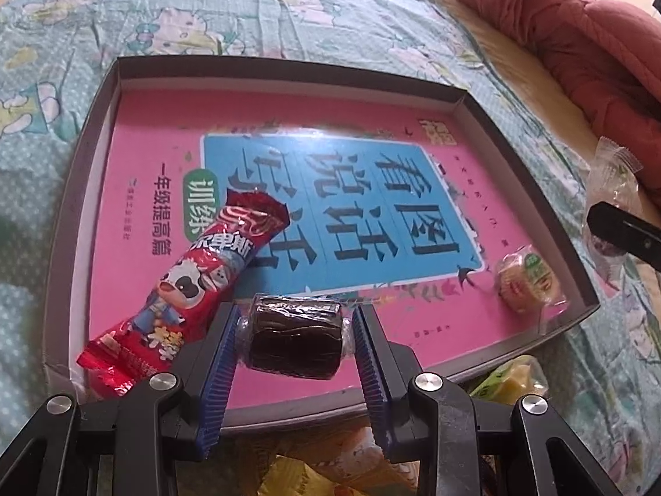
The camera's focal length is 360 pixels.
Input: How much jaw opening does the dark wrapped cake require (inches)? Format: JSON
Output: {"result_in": 1.2}
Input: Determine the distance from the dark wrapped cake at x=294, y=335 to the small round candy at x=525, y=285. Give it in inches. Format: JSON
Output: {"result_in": 6.1}
